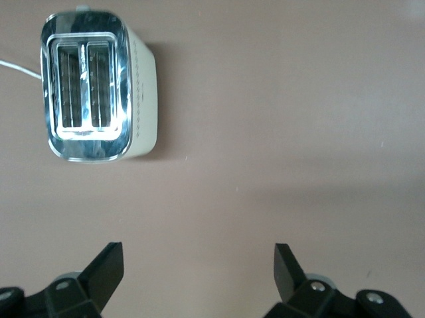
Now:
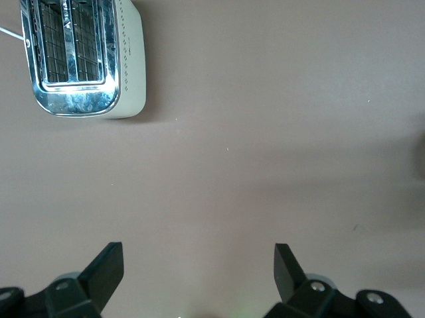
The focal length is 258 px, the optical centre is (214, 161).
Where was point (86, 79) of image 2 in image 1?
[99, 125]
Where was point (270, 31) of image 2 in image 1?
[281, 73]
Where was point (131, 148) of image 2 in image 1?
[140, 185]
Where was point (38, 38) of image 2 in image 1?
[56, 87]
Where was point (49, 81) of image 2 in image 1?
[64, 127]
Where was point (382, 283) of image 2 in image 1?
out of view
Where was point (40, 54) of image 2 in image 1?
[56, 102]
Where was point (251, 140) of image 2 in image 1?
[261, 180]
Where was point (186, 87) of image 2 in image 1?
[197, 126]
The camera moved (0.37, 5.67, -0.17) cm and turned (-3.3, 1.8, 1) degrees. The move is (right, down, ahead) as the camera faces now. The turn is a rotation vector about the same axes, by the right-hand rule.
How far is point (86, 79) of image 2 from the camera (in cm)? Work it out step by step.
In image 1: (99, 125)
Lens distortion: small
Corrected for the turn = (99, 125) rotated by (3.3, -1.8, -1) degrees = (87, 111)
Disparity in y = 111 - 79 = 32 px
Pixels from centre = 111 - 161 = -50 px
Depth = (focal length × move down - pixels from centre × move ahead) / disparity = (258 × 5.67 - (-50) × (-0.17)) / 32 = (1462.86 - 8.5) / 32 = 1454.36 / 32 = 45.4 cm
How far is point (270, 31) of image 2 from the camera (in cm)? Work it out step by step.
In image 1: (281, 73)
Lens distortion: small
Corrected for the turn = (281, 73) rotated by (3.3, -1.8, -1) degrees = (272, 56)
Disparity in y = 56 - 31 = 25 px
Pixels from centre = 56 - 161 = -105 px
Depth = (focal length × move down - pixels from centre × move ahead) / disparity = (258 × 5.67 - (-105) × (-0.17)) / 25 = (1462.86 - 17.85) / 25 = 1445.01 / 25 = 57.8 cm
